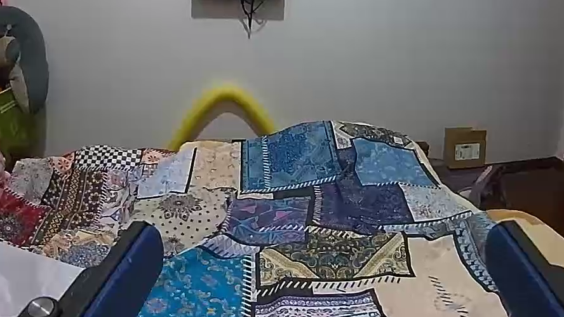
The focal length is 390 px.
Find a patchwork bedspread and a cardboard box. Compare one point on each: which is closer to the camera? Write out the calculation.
Patchwork bedspread: at (298, 229), depth ≈ 67.4 cm
Cardboard box: at (463, 143), depth ≈ 176.5 cm
Comparison: 67.4 < 176.5
Closer to the camera: patchwork bedspread
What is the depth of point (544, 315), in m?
0.080
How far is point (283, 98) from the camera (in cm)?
182.5
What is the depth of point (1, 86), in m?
1.283
